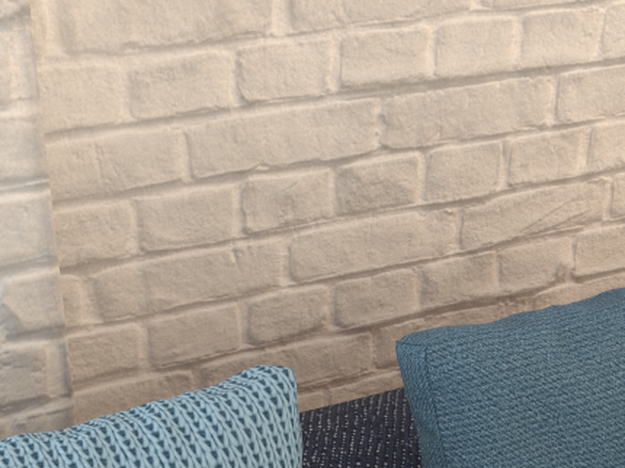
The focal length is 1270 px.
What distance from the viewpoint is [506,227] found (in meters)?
1.78

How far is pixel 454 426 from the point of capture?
3.68 feet

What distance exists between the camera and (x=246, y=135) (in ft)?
5.07

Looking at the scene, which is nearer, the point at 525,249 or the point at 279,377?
the point at 279,377

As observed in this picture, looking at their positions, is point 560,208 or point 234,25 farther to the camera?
point 560,208

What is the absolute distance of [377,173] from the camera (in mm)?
1649

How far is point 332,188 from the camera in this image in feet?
5.32

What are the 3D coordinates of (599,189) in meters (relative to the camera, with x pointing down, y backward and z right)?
(-0.06, -1.84, 0.40)

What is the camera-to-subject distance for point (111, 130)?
4.80ft

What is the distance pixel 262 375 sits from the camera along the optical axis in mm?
1069

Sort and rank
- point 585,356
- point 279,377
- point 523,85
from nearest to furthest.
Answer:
point 279,377, point 585,356, point 523,85

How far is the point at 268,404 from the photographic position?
1.04m

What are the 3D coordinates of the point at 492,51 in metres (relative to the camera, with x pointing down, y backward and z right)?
(-0.21, -1.68, 0.22)

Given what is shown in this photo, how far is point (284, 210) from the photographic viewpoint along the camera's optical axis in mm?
1598

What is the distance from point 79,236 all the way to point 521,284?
66 cm

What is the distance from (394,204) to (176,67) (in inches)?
13.7

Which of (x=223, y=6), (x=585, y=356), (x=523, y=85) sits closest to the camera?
(x=585, y=356)

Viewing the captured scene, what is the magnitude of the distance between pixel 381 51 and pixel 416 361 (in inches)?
22.5

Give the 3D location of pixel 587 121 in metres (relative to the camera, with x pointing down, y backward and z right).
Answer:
(-0.14, -1.79, 0.36)

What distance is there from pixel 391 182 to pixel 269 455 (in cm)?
70

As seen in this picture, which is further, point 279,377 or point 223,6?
point 223,6

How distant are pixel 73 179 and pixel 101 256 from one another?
0.09 meters

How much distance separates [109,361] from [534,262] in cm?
63
